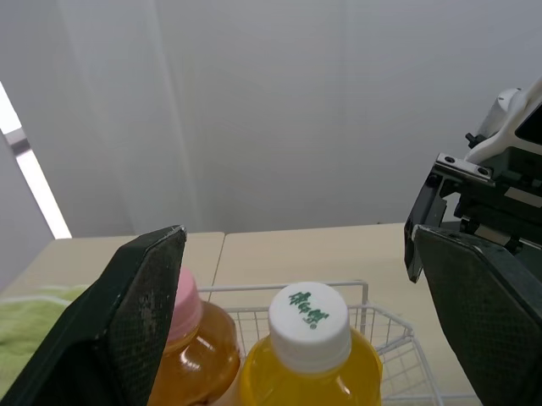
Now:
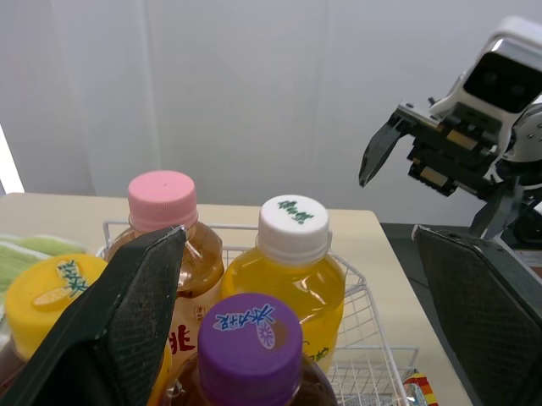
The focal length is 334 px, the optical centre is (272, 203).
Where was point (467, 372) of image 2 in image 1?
on the gripper
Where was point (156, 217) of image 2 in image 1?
hidden
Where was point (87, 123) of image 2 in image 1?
[121, 165]
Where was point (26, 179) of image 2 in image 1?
[72, 225]
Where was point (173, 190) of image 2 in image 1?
hidden
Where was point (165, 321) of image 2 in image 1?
on the gripper
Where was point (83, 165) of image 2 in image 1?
[121, 205]
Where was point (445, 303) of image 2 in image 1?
on the gripper
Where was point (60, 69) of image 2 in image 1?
[93, 119]
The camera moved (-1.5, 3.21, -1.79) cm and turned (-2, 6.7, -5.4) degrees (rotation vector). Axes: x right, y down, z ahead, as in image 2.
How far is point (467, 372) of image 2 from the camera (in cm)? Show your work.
In image 1: it moves with the camera, so can't triangulate
Depth by eye ≈ 7.5 cm
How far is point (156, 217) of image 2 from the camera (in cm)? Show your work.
In image 1: hidden, so can't triangulate
Depth by eye ≈ 15.0 cm
